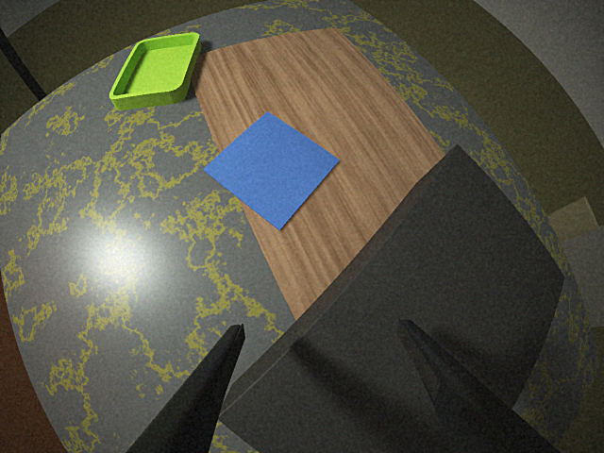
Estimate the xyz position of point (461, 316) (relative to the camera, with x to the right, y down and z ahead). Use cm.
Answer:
(9.4, 5.3, 13.4)

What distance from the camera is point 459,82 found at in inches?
60.12

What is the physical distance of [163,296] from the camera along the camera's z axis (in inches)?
7.32

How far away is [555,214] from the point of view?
44.02 inches

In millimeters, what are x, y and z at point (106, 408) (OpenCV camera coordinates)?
(-164, 152, 147)

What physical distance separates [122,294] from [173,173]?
11.4 centimetres

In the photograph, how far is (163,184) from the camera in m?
0.21

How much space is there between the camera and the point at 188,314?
18.5 centimetres

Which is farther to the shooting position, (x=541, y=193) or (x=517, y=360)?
(x=541, y=193)

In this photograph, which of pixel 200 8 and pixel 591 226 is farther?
pixel 200 8

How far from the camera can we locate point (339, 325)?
0.412 ft

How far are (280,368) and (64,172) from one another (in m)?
0.28

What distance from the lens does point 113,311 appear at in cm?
17.5

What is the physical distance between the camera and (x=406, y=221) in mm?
147

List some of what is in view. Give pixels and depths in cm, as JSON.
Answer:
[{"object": "box", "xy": [425, 278], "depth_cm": 13.8}, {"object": "tile", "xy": [272, 168], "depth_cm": 22.5}, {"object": "tray", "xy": [157, 72], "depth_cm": 25.2}]

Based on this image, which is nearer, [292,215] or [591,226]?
[292,215]

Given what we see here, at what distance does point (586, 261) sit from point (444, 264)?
1801 millimetres

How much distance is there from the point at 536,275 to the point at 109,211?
1.179ft
